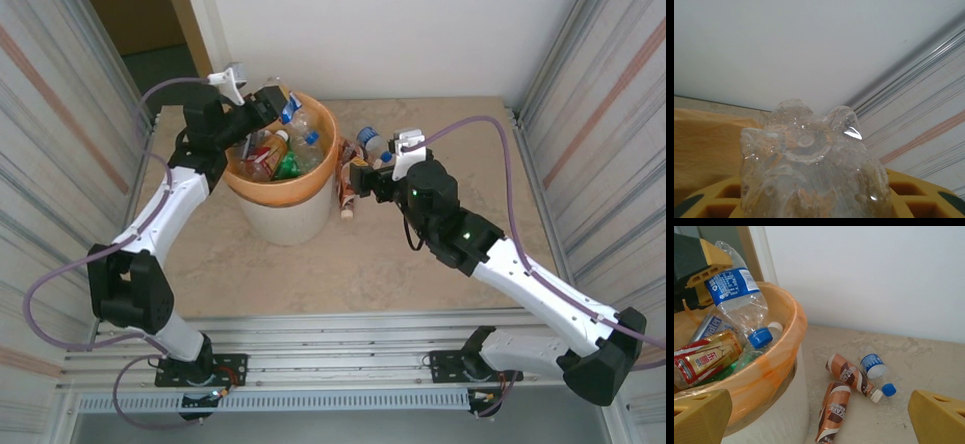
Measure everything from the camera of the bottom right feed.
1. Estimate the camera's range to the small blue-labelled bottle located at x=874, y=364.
47.6 centimeters
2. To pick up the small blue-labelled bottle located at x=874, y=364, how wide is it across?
5.7 centimeters
